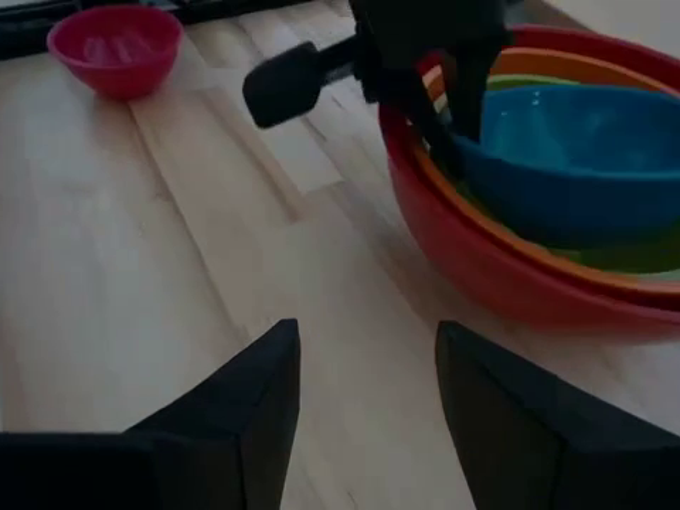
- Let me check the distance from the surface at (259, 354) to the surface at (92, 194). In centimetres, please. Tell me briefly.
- distance from the surface at (259, 354) to the surface at (92, 194) is roughly 33 cm
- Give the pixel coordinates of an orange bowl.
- (547, 64)
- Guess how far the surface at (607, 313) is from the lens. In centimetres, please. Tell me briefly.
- Relative to the camera, the surface at (607, 313) sits at a depth of 21 cm.
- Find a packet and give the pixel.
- I don't see any packet in this image.
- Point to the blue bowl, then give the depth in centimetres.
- (604, 156), 31 cm
